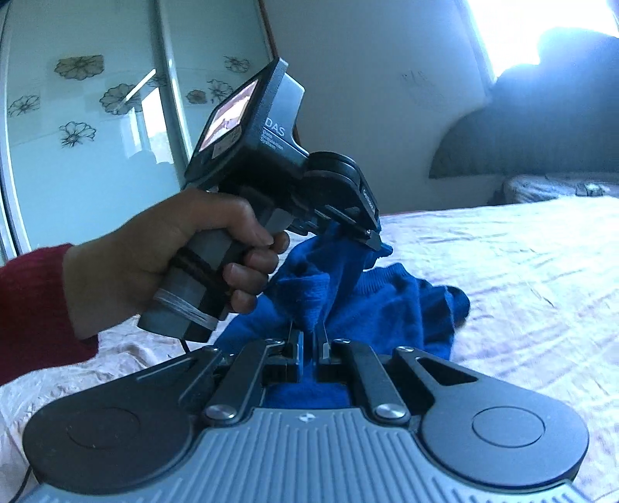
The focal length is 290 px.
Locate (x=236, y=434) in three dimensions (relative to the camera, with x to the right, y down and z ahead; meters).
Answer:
(-0.014, 0.035, 0.049)

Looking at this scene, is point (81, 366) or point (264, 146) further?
point (81, 366)

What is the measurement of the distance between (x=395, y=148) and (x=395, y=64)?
0.47m

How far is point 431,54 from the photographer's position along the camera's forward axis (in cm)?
109.7

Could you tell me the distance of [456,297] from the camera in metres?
0.26

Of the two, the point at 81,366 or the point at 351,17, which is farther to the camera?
the point at 351,17

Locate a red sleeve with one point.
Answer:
[35,306]

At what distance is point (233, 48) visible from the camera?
1158mm

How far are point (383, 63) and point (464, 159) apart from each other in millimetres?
655

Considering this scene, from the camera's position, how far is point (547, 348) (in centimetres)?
17.1

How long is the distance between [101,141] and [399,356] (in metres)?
1.03

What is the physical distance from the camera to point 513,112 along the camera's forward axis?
39.08 inches

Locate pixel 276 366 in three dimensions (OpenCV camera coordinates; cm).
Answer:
(-1.0, 3.5, 9.0)

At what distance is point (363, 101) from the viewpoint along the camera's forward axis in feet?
4.48

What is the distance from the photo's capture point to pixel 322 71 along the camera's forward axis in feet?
4.56

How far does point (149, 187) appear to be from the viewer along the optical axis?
890 mm

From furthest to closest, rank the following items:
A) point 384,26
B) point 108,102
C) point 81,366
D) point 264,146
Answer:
point 384,26 > point 108,102 > point 81,366 > point 264,146

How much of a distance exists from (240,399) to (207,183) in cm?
14.6
